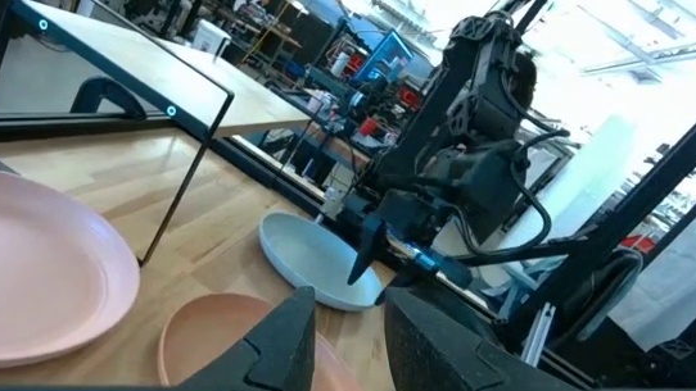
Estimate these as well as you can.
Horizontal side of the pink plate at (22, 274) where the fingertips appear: right
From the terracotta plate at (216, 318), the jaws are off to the right as seen in the photo.
